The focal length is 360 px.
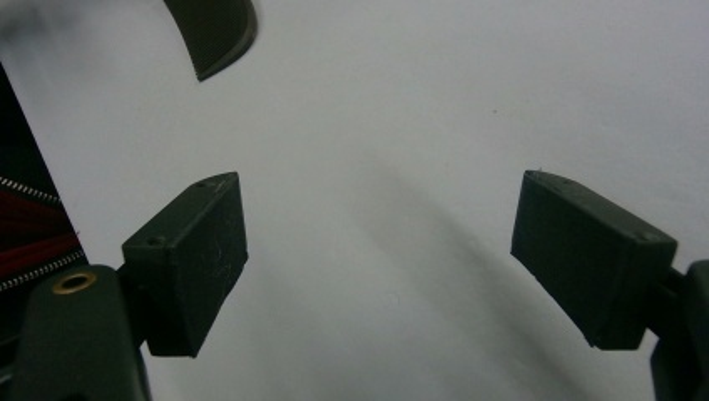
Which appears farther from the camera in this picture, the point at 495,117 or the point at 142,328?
the point at 495,117

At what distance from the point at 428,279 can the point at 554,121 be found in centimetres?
8.1

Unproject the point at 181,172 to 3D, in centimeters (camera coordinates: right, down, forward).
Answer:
(-9.2, -1.5, 19.4)

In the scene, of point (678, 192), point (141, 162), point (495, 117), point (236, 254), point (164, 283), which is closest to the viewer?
point (164, 283)

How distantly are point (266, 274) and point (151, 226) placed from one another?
0.286 ft

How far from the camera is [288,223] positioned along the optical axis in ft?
0.53

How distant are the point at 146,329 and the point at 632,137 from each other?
0.16 metres

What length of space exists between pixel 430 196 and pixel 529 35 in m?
0.09

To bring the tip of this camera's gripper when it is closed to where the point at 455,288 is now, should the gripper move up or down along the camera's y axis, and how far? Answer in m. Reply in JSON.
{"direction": "down", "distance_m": 0.025}

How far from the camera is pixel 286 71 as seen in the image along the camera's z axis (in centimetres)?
20.1

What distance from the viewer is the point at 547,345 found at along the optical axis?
0.379 ft

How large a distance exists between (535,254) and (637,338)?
2.8cm

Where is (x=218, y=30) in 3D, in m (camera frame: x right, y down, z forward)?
(-0.084, -0.105, 0.224)

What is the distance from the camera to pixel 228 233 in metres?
0.09

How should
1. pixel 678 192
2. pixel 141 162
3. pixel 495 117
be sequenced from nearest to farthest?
pixel 678 192, pixel 495 117, pixel 141 162

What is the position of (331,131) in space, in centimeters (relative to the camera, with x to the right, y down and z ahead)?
(-1.1, -3.3, 17.6)

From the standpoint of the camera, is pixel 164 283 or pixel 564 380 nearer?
pixel 164 283

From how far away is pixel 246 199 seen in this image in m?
0.17

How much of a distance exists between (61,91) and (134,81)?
0.07 metres

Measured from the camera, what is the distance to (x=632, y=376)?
10.6cm

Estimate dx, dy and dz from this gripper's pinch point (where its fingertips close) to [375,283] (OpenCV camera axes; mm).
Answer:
(-1, 25, 28)

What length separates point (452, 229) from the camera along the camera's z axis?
140mm

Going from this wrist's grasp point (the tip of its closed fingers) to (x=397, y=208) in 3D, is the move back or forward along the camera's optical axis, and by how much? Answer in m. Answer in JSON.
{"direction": "forward", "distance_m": 0.038}

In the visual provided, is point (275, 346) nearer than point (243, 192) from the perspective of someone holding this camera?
Yes

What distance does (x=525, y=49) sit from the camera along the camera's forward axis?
0.16 meters

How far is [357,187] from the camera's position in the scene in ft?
0.52

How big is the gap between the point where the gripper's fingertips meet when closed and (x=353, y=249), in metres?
0.04
